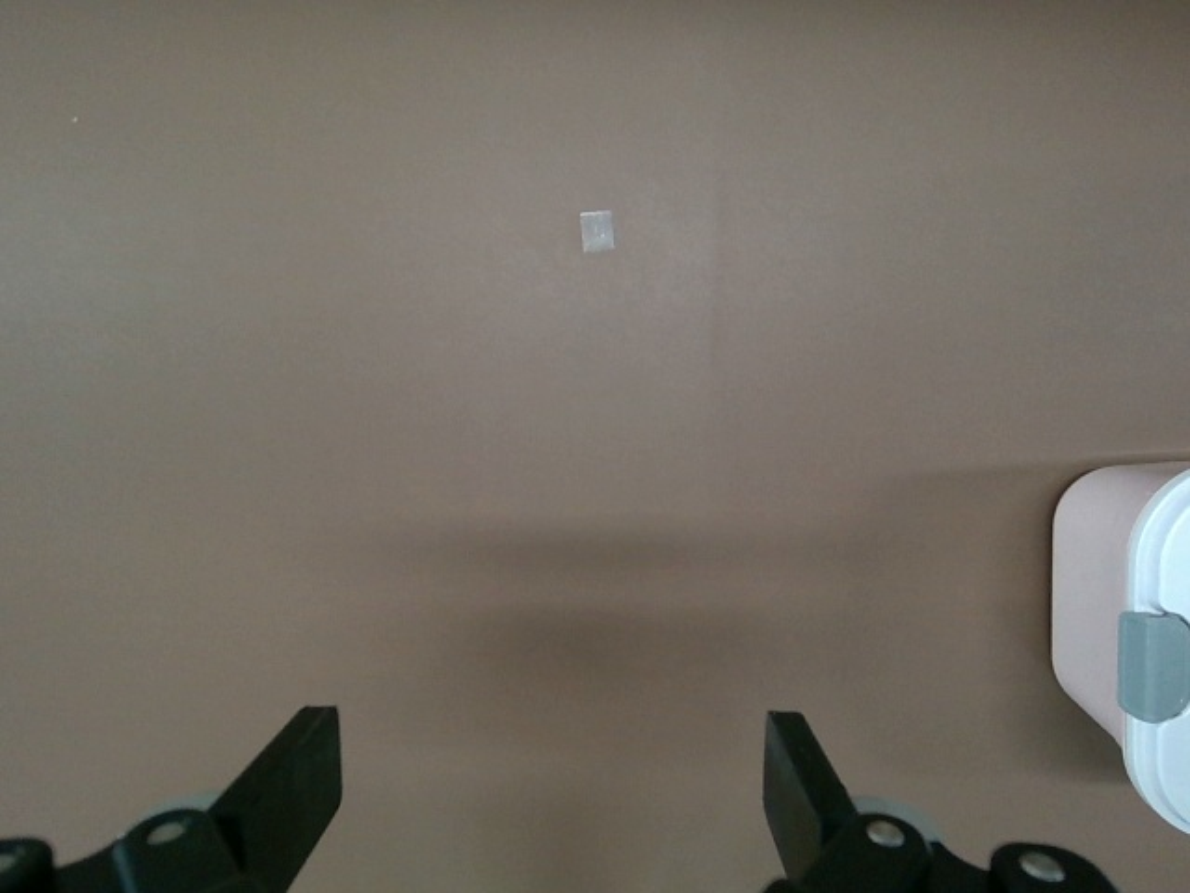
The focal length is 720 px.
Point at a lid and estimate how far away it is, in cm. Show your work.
Pixel: (1155, 631)
Endpoints: (1154, 497), (1154, 806)
Span in pixels = 806 - 497 = 309 px
Physical span ~ 19.2 cm
Distance = focal length * physical span / span in pixels = 720 * 19.2 / 309 = 44.7 cm
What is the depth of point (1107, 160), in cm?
53.2
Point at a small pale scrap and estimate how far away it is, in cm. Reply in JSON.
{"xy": [597, 222], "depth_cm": 55.4}
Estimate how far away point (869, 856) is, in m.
0.10
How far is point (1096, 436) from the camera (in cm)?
55.7
